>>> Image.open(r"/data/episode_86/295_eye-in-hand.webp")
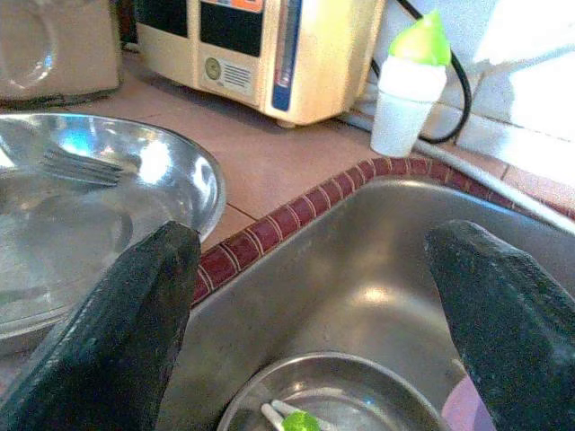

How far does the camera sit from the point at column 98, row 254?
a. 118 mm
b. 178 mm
b.
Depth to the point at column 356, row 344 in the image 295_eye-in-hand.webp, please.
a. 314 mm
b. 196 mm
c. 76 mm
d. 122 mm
a.
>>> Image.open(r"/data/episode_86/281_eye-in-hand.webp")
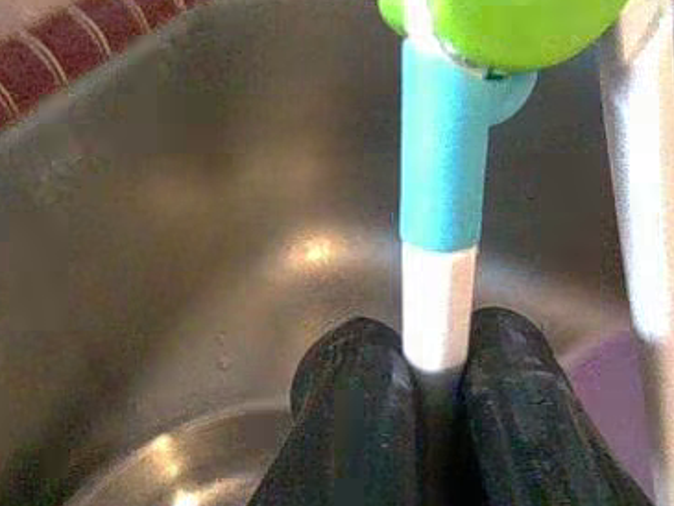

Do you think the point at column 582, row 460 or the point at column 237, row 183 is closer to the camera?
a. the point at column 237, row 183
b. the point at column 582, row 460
b.
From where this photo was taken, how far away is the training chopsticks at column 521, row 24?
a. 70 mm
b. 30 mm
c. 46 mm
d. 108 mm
a.
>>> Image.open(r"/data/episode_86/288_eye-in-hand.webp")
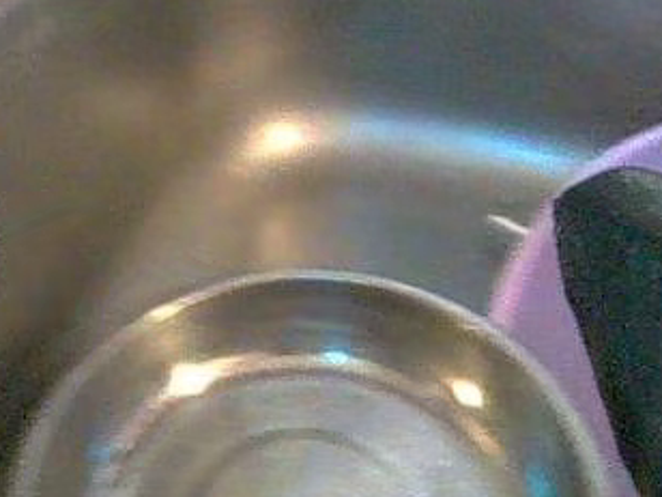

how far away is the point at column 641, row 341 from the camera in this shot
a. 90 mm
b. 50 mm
a.
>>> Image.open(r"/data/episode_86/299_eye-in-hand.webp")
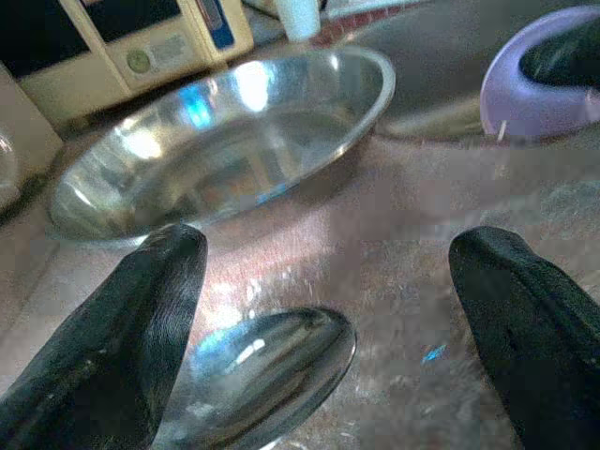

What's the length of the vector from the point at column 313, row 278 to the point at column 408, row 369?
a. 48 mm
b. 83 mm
a.
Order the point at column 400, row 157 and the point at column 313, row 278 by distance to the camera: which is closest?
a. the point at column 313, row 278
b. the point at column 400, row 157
a.
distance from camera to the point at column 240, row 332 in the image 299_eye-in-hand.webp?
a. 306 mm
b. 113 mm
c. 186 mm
b.
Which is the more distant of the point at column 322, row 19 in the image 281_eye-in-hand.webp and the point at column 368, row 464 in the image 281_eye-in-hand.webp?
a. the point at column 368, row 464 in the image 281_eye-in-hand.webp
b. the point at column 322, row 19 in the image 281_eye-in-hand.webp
b.
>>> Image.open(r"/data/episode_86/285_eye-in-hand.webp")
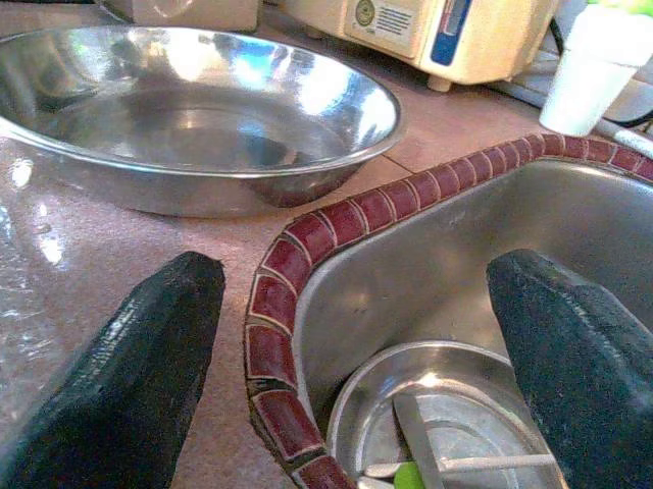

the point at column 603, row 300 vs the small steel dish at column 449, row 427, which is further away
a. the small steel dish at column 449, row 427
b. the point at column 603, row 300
a.
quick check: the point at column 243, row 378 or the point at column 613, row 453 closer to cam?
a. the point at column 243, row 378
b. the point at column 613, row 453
b.
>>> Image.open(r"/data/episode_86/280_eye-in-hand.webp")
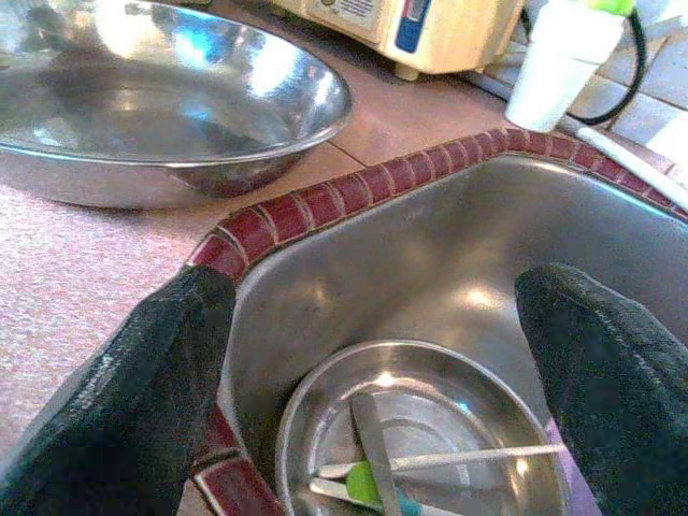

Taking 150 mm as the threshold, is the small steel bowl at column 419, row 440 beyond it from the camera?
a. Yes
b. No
a.
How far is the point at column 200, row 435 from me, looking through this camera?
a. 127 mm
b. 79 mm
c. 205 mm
b.
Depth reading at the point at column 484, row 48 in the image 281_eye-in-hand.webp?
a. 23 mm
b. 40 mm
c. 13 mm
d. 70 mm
d.
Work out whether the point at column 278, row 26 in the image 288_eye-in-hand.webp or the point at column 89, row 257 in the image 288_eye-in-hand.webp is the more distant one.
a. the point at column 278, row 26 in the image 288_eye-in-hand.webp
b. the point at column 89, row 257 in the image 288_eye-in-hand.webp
a.
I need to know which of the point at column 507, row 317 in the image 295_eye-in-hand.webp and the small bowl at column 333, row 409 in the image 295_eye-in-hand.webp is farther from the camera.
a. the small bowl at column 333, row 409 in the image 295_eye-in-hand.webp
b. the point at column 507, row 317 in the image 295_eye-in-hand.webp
a.
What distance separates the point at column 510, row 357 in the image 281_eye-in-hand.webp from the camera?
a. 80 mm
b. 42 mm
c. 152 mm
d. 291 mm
a.
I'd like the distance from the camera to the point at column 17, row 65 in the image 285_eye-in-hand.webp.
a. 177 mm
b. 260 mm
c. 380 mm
a.
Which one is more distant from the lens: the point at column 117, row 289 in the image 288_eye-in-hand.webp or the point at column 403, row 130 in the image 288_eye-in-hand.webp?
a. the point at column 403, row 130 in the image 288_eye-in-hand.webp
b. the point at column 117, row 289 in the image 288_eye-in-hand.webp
a.
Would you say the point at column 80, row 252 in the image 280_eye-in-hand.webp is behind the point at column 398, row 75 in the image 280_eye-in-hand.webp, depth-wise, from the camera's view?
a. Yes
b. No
b.
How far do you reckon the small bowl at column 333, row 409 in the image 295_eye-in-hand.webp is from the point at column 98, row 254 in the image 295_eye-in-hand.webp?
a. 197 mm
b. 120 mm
a.
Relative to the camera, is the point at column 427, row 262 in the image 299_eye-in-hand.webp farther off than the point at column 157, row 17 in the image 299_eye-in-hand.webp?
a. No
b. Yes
a.
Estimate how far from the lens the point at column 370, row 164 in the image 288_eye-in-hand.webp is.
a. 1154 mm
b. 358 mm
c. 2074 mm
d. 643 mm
b.
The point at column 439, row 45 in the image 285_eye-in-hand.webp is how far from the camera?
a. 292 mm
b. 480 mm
a.
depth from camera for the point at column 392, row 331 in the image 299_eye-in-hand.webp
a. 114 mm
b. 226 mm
a.
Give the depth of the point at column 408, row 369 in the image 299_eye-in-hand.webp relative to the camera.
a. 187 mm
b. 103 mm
b.
